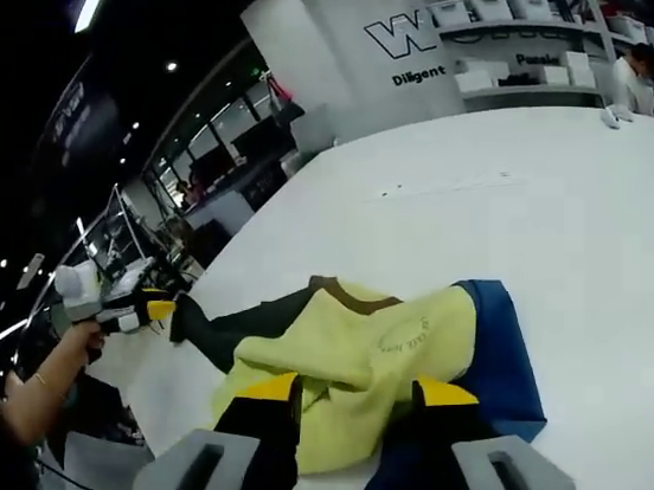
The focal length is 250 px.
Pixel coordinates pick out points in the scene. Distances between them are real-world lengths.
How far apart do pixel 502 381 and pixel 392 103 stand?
8.693 ft

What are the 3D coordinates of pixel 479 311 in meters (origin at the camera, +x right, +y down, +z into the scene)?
(0.107, 0.046, 0.149)

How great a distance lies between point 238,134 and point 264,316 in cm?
416.2

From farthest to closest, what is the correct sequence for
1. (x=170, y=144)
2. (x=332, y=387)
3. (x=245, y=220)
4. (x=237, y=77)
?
(x=170, y=144), (x=237, y=77), (x=245, y=220), (x=332, y=387)

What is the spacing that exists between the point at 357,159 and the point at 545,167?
22.11 inches

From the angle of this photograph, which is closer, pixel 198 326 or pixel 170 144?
pixel 198 326

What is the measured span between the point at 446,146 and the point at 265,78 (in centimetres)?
238.5

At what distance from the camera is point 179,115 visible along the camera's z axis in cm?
363.4

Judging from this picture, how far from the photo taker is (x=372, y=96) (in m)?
2.23

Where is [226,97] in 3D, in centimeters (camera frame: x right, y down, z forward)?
(-168.1, -242.4, 333.6)

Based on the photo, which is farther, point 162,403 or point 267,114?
point 267,114

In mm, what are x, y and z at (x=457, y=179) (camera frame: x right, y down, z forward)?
(230, -123, 392)

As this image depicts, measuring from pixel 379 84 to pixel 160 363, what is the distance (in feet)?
8.84

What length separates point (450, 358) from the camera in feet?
0.46

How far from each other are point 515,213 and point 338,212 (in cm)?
33.0

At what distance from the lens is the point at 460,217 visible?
1.017 ft

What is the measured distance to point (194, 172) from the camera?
8.305 feet

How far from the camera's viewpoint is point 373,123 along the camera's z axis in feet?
7.89

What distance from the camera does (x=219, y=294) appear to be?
482 millimetres

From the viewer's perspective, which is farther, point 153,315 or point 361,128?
point 361,128

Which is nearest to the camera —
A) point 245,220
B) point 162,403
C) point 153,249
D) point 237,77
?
point 162,403

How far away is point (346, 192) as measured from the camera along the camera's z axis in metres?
0.57

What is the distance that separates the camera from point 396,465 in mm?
112
